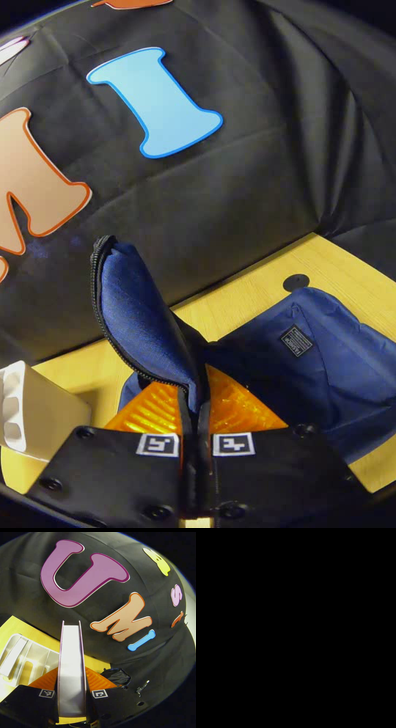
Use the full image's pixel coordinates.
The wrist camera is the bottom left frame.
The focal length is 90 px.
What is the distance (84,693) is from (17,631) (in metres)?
0.591

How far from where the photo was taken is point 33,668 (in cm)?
33.0

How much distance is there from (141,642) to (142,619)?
31.8cm

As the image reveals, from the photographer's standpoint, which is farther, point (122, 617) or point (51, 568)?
point (122, 617)

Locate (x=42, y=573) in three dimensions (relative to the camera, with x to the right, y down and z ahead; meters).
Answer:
(-0.194, -0.260, 0.222)

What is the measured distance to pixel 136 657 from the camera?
92.2cm

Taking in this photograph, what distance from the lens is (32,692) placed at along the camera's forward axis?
1.65 inches

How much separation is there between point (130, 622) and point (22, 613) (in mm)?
621

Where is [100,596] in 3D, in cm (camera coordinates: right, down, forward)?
(1.8, -16.5, 35.5)

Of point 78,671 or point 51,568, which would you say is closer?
point 78,671

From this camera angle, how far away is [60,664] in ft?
0.330

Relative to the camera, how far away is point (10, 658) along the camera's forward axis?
13.1cm

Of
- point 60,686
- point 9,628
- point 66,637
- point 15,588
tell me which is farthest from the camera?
point 9,628

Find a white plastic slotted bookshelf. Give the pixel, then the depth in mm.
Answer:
[26,662], 320 mm

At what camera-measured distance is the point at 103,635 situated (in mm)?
547

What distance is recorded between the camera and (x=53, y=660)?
1.208ft

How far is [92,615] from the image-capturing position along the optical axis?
1.374ft
